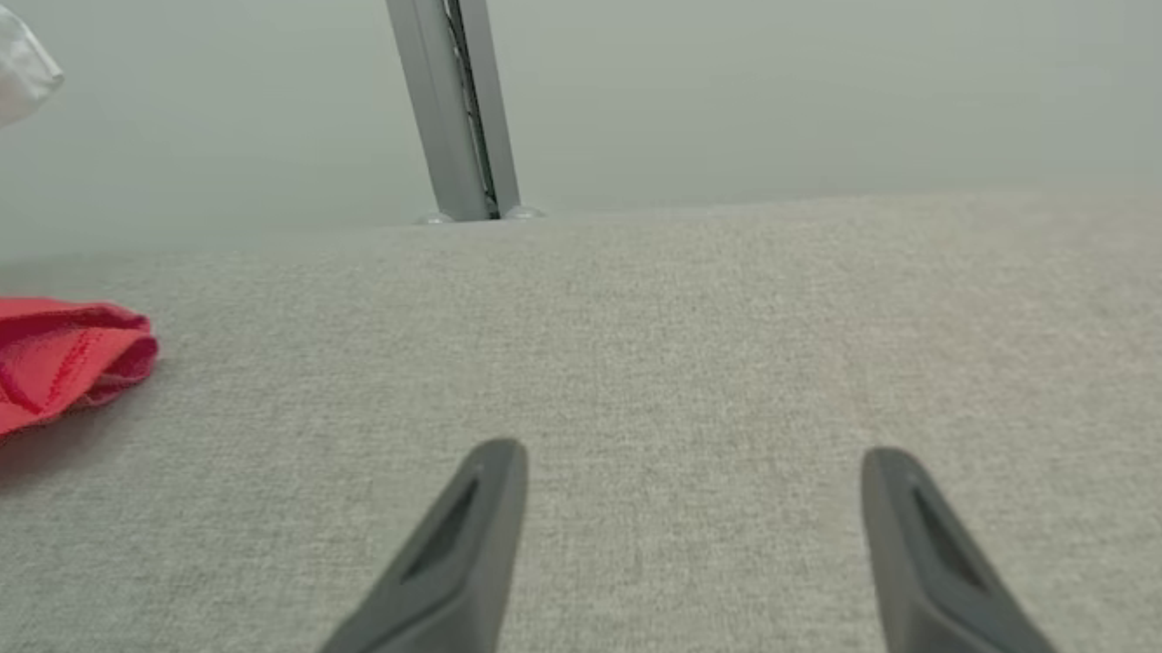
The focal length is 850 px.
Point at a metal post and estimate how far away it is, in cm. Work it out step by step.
Position in the image: (431, 16)
Edge pixels: (389, 17), (485, 0)
Apparent size = √((485 − 389)² + (17 − 0)²) = 97 px
Physical size ≈ 6.5 cm
Depth = focal length × physical size ÷ apparent size = 850 × 6.5 ÷ 97 = 57.0 cm
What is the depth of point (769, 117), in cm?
60.3
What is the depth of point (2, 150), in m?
0.598
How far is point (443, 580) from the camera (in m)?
0.083
